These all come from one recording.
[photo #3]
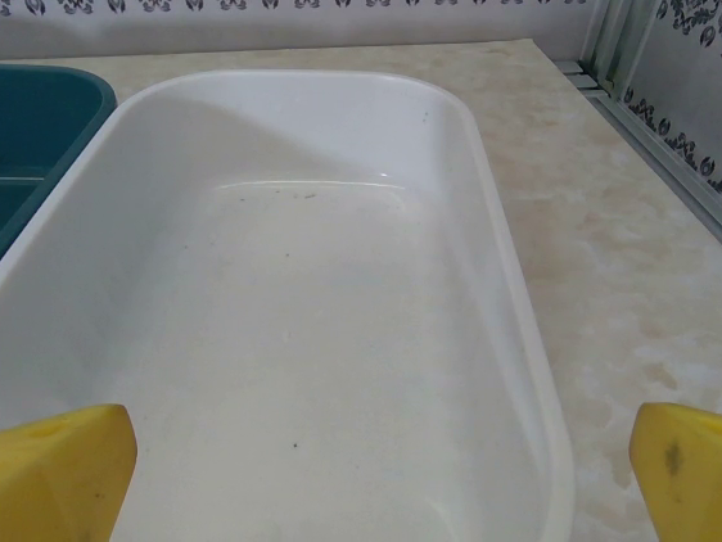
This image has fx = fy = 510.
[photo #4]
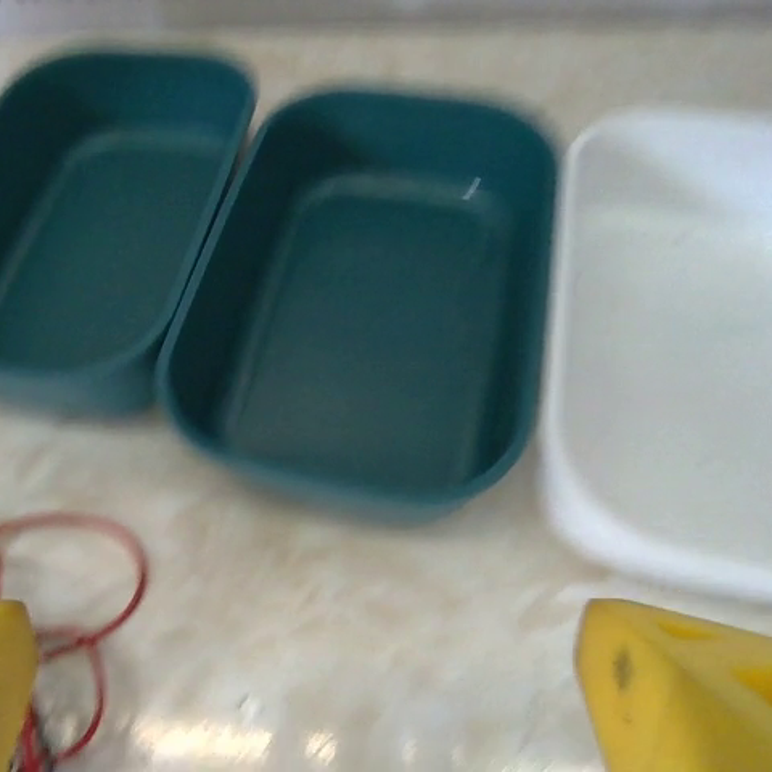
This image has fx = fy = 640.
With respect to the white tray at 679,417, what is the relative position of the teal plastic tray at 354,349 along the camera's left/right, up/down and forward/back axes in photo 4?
6.3 inches to the left / 1.4 inches up / 1.4 inches forward
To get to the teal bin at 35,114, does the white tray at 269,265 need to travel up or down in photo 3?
Up
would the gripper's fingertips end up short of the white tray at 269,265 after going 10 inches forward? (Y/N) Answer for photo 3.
N
